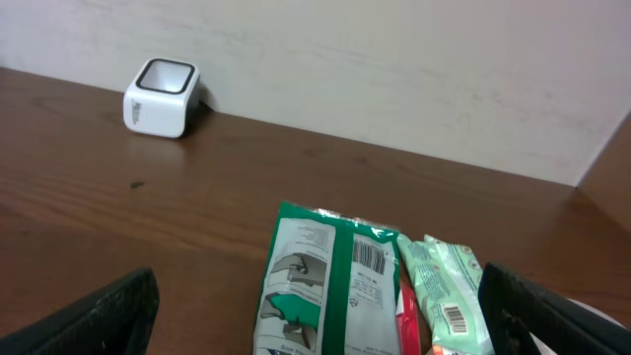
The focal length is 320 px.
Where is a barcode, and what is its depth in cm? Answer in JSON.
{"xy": [369, 255], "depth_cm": 32.8}
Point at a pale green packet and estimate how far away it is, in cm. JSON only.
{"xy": [444, 266], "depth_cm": 32.7}
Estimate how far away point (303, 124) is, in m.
0.62
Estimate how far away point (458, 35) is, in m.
0.53
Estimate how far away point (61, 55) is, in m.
0.58
